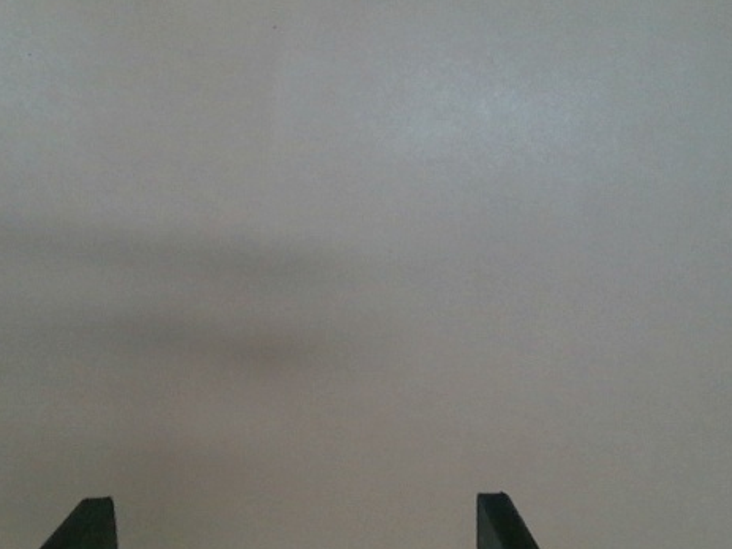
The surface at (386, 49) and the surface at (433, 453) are 416 mm apart.
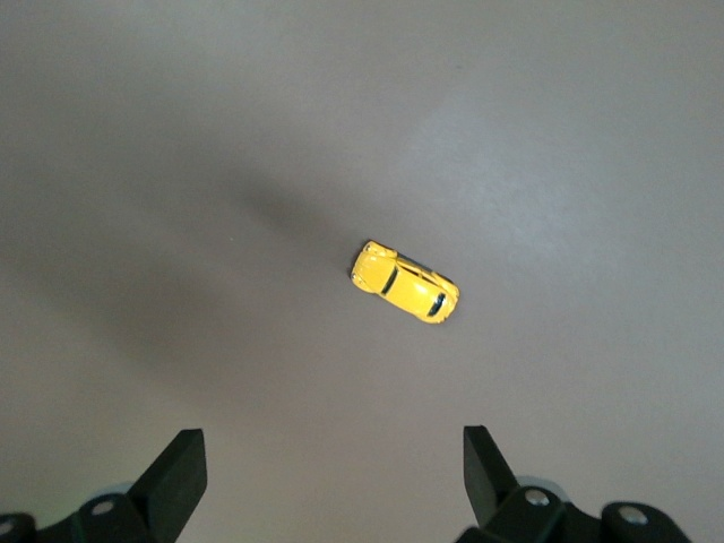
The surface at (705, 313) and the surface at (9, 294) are 723 mm apart.
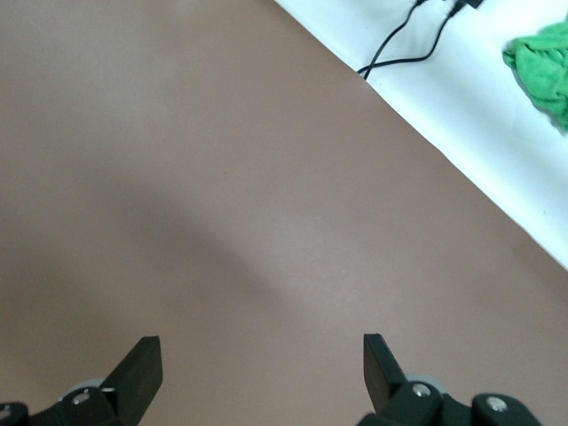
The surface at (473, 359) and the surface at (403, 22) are 590 mm apart.
